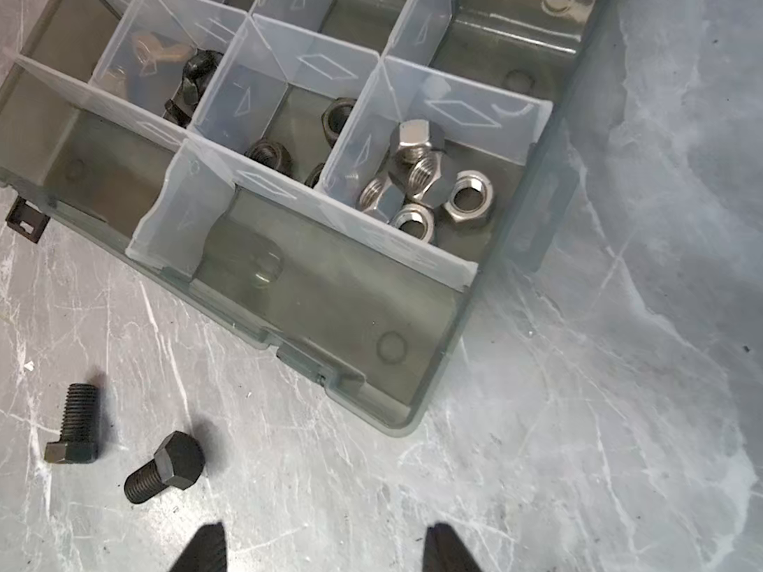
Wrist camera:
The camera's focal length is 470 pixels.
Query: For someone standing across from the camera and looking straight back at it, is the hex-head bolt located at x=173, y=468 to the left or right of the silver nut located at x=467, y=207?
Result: Right.
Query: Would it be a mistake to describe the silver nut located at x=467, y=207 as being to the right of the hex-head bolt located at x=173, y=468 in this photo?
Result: No.
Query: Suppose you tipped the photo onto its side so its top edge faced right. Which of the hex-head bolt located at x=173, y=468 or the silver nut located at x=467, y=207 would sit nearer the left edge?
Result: The hex-head bolt.
